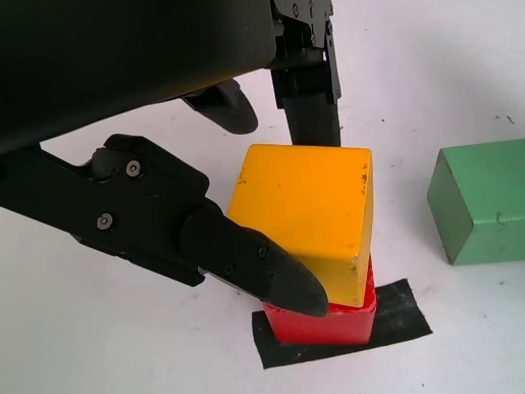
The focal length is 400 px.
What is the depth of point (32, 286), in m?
0.243
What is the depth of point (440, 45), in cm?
33.6
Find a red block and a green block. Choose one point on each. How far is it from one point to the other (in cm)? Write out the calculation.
Red block: at (347, 325), depth ≈ 18.7 cm
Green block: at (499, 194), depth ≈ 19.8 cm
Difference in the image plane ≈ 9.9 cm
Depth difference = 19.8 − 18.7 = 1.1 cm
Straight-line distance = √(difference in the image plane² + depth difference²) = √(9.9² + 1.1²) = 10.0 cm
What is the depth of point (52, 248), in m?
0.257
